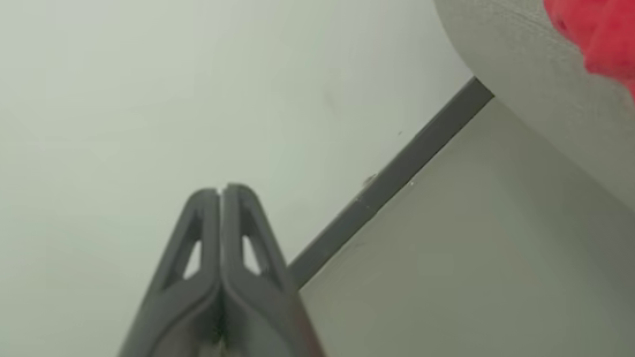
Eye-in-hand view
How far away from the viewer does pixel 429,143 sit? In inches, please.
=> Pixel 429,143 sits about 38.4 inches away.
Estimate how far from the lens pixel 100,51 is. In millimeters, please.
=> It's 769 millimeters away.
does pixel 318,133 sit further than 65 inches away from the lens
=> No
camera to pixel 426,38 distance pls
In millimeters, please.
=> The depth is 886 millimeters.
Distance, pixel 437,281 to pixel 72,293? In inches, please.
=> 24.5 inches or so.
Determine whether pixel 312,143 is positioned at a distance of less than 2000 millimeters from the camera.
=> Yes
